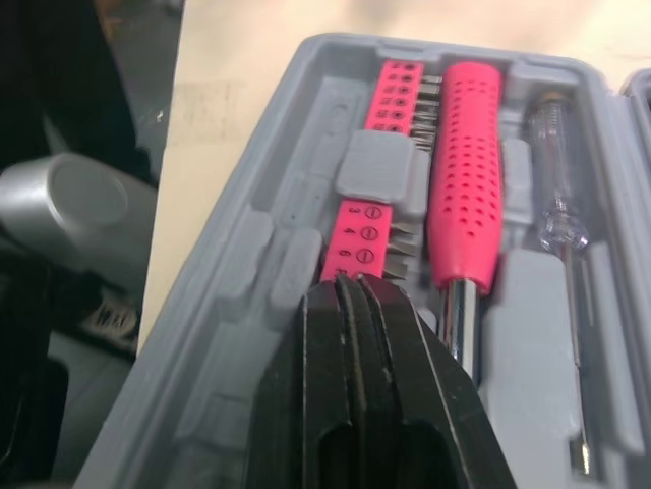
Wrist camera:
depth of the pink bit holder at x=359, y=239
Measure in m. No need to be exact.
0.12 m.
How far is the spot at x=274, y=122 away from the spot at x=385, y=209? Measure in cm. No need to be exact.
About 6 cm apart.
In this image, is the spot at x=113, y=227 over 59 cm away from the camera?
No
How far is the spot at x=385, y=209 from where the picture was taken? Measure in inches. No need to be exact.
About 5 in from the camera.
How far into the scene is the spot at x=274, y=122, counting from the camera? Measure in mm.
It's 151 mm away.
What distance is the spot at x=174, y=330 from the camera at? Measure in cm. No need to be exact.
Roughly 10 cm from the viewpoint.
